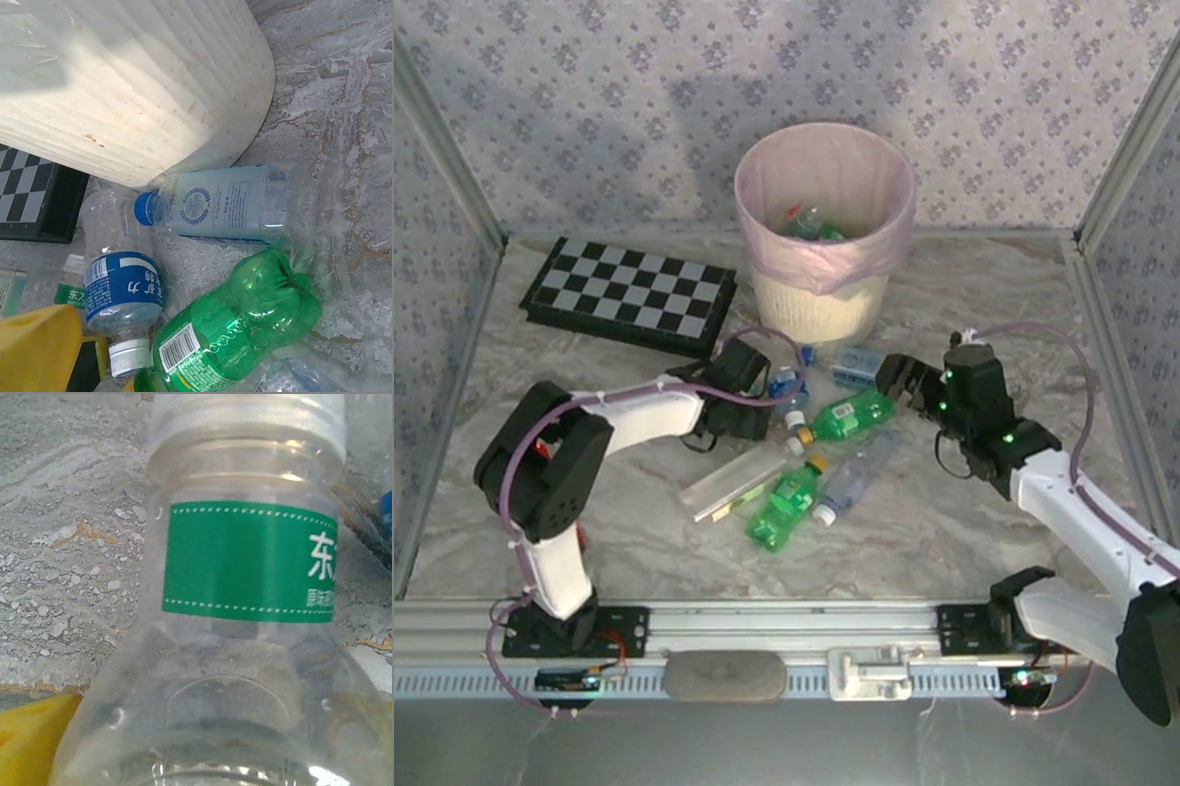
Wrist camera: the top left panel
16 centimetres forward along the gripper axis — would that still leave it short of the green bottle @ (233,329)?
No.
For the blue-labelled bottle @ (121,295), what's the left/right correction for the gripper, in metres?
0.090 metres left.
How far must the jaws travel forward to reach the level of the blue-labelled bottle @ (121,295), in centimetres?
12.7 centimetres.
